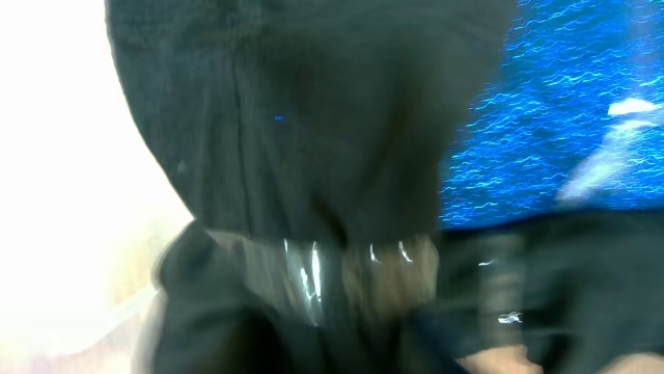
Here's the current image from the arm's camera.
**For this image, determine the depth of pixel x=606, y=294.**
15.3 cm.

**the depth at pixel x=90, y=217?**
20.4 cm.

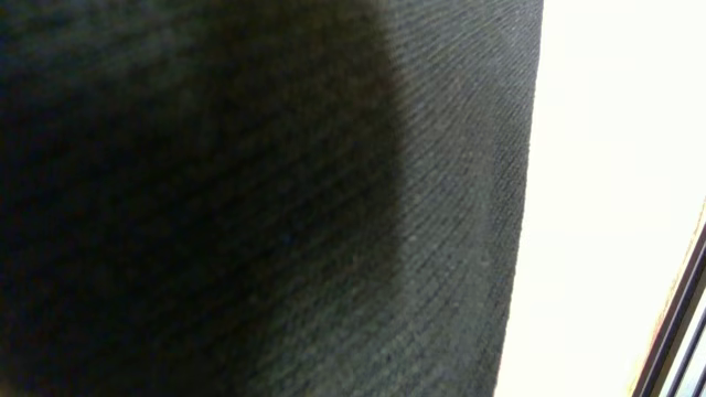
**For this image, determine the depth of pixel x=660, y=378.**
31.0 cm.

**the depth at pixel x=566, y=324?**
30.8 cm.

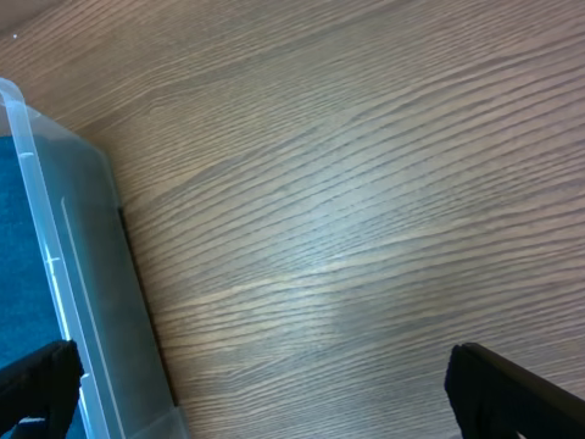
**For this image, determine the depth of pixel x=268, y=310.**
36.4 cm.

**the depth at pixel x=276, y=273?**
36.6 cm.

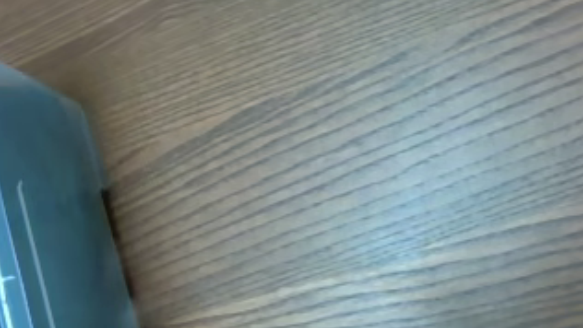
**For this image, determine the depth of pixel x=434, y=10.**
37.0 cm.

**the depth at pixel x=133, y=234?**
41.3 cm.

